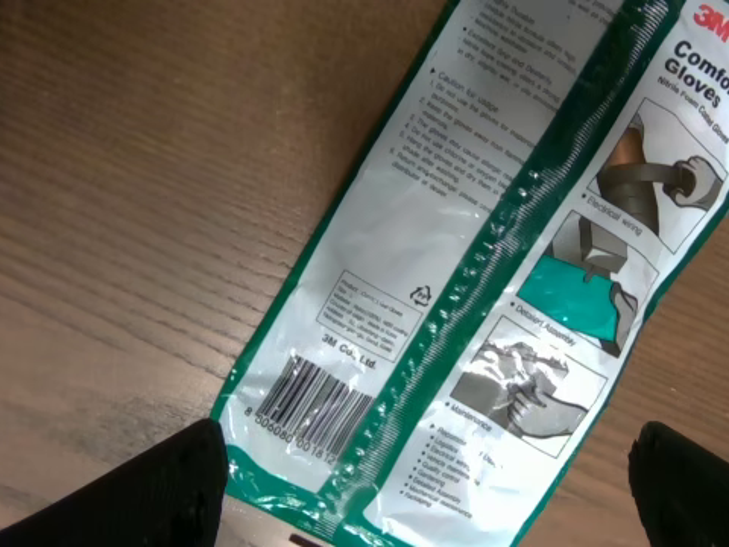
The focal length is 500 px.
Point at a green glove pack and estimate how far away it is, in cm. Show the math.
Location: (590, 114)
Edges: (372, 137), (647, 315)
Size in the image = √((647 − 372)² + (315 − 137)²) = 328 px
True size ≈ 12.8 cm
Depth = focal length × true size ÷ size in the image = 500 × 12.8 ÷ 328 = 19.5 cm
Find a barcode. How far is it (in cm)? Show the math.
Location: (312, 411)
Edges: (274, 387), (353, 433)
Size in the image = √((353 − 274)² + (433 − 387)²) = 91 px
True size ≈ 3.5 cm
Depth = focal length × true size ÷ size in the image = 500 × 3.5 ÷ 91 = 19.2 cm
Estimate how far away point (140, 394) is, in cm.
19.6
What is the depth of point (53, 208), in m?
0.182
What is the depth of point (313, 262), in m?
0.185
